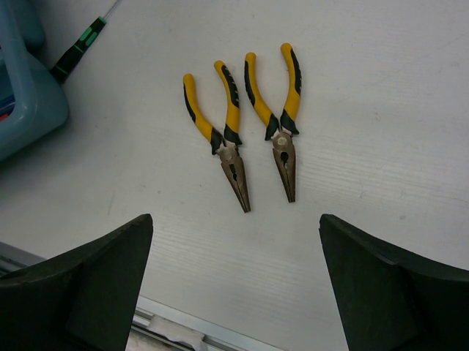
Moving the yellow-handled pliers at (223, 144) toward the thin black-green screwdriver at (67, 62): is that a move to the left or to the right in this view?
Left
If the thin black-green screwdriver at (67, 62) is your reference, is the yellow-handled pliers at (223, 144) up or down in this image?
Down
